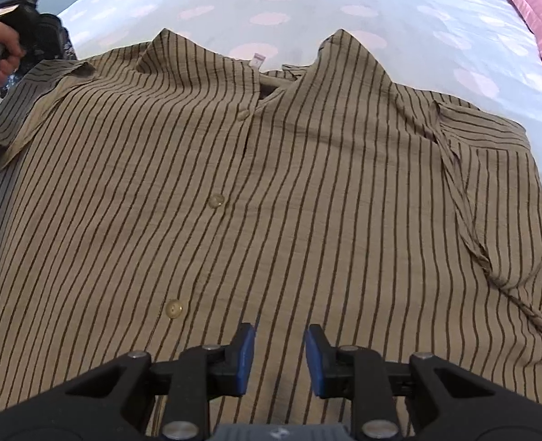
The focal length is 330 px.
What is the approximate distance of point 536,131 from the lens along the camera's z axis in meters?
0.333

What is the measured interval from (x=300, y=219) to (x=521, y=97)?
0.417 m

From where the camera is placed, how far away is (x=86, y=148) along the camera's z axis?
0.301 m

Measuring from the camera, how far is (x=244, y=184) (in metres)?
0.286

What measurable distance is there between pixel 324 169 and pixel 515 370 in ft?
0.755

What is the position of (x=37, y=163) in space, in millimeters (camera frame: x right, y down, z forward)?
(-245, -63, 287)

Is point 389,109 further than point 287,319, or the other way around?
point 389,109

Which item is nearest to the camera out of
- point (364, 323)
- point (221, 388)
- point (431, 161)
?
point (221, 388)

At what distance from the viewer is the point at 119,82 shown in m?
0.344

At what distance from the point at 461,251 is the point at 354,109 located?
17.3 cm

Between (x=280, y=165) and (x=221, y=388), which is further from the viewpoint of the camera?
(x=280, y=165)

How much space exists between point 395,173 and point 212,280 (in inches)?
7.19

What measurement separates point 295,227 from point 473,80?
14.92 inches

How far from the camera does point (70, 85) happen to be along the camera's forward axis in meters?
0.313

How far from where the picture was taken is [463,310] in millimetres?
209

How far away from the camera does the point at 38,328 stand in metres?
0.219

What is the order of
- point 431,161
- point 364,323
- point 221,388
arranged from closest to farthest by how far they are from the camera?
point 221,388, point 364,323, point 431,161

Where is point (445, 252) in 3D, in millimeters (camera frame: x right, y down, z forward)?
(136, 24, 235)

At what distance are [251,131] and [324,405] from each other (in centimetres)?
24.3

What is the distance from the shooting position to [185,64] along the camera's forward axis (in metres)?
0.353

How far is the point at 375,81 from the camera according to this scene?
0.328m

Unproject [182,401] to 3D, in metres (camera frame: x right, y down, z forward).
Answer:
(-0.019, 0.038, 0.062)

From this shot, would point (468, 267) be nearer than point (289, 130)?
Yes
